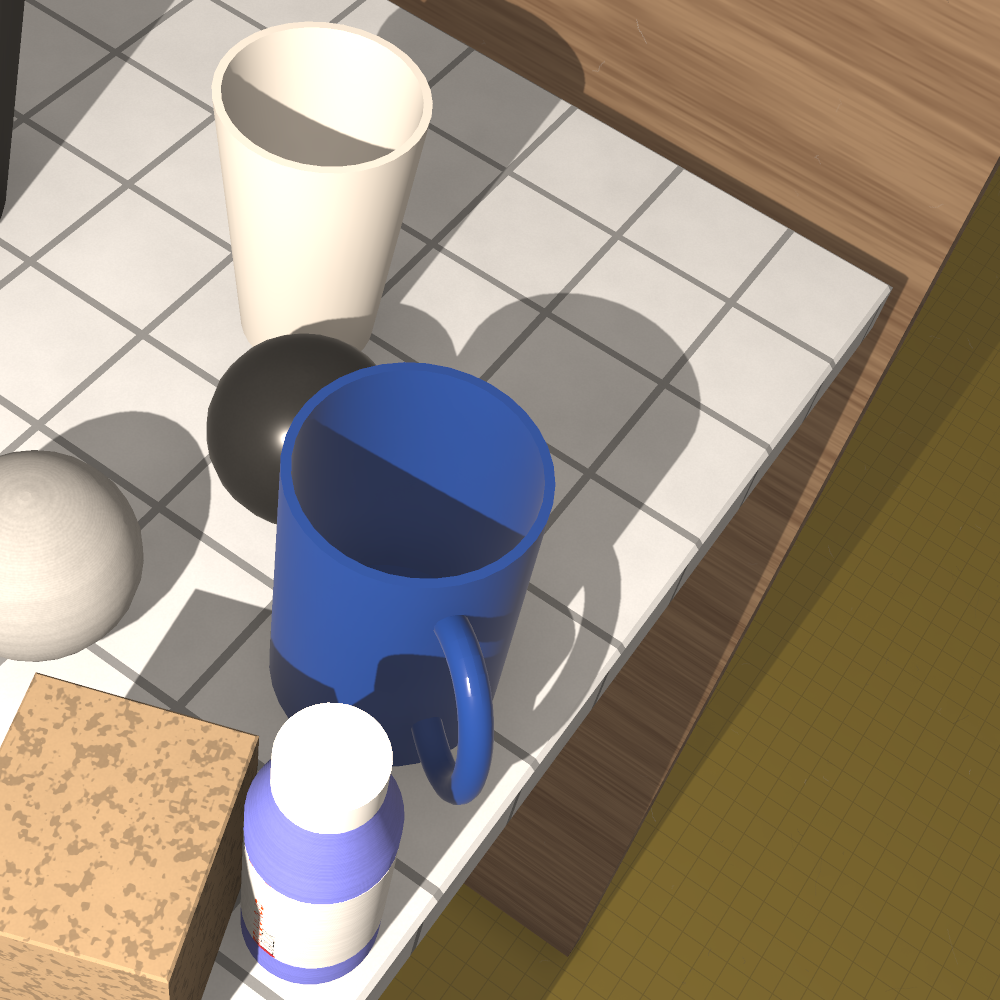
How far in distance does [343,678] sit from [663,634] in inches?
22.14

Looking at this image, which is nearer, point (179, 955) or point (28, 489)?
point (179, 955)

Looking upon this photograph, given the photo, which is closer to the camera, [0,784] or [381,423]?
[0,784]

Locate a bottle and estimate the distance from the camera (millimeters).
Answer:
(320, 845), 406 millimeters

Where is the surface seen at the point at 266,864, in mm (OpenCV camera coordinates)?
(-60, 94, 417)

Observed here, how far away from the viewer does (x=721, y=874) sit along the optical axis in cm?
151.8

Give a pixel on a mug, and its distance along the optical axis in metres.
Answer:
(410,512), 0.534 metres

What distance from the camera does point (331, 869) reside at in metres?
0.412

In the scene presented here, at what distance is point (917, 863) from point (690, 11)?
1.077 meters

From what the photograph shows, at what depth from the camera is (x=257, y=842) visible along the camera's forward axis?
0.417 m

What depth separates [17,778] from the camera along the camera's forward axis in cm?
41.6

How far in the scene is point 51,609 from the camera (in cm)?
48.2

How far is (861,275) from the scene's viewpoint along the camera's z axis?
681 mm

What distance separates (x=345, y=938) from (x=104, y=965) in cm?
8.0

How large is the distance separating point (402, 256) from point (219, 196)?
0.079 meters

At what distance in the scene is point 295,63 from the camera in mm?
558

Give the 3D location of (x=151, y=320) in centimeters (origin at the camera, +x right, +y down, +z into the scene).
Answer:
(-13.2, -6.8, 61.2)

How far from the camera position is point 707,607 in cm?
97.4

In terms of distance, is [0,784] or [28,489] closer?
[0,784]
